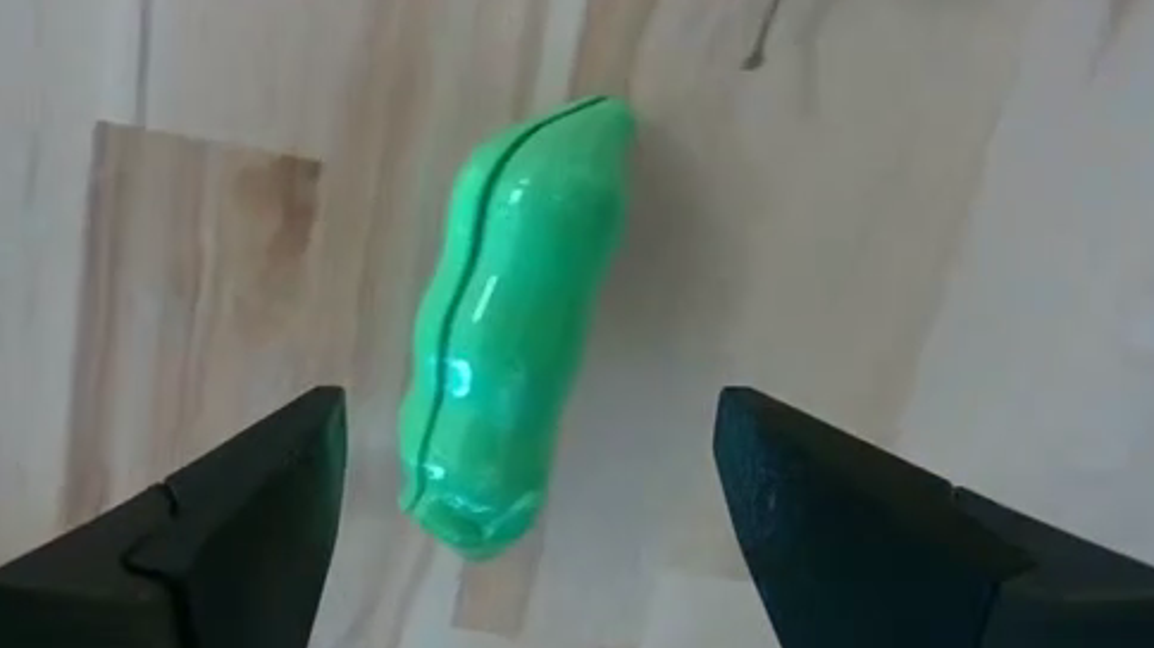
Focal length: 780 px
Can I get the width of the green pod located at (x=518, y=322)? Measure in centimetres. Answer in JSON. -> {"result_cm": 2.9}
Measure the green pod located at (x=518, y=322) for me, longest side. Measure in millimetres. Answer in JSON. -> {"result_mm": 85}
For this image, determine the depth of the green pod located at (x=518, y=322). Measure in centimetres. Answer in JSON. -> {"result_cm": 13.3}
